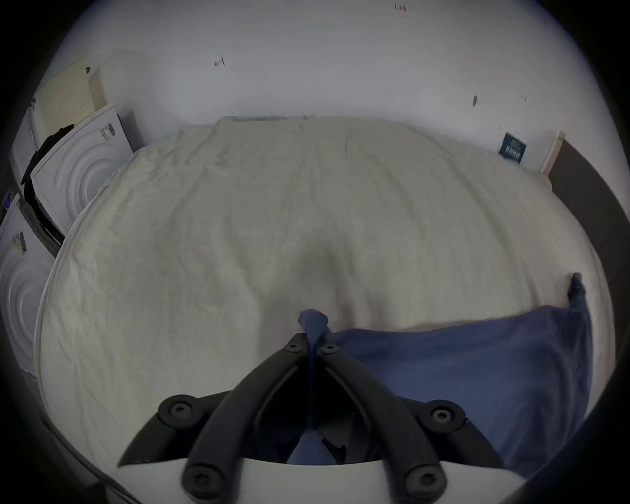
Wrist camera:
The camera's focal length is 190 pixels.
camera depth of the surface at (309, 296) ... 0.15 meters
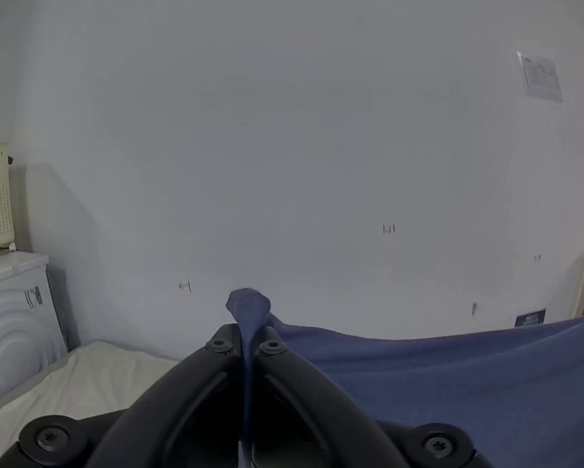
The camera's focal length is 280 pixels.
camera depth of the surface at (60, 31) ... 0.70 meters
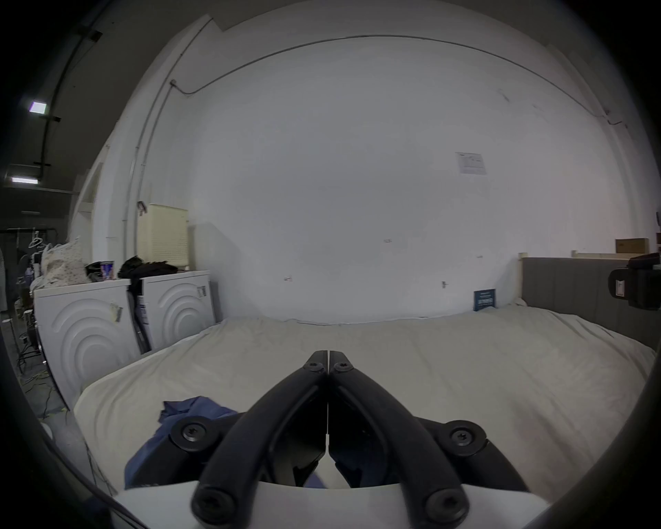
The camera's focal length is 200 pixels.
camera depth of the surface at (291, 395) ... 0.07 meters
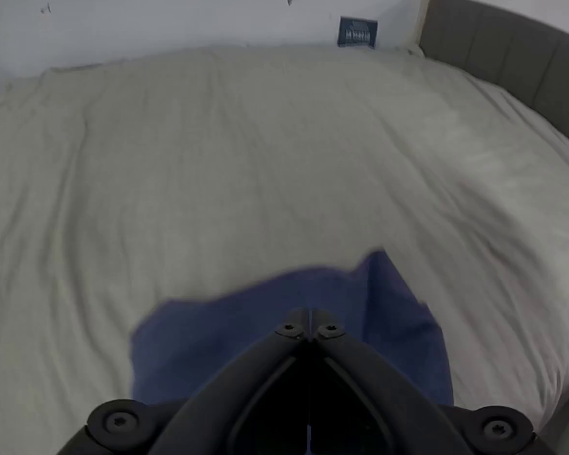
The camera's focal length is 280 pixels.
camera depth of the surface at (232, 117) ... 0.42 meters
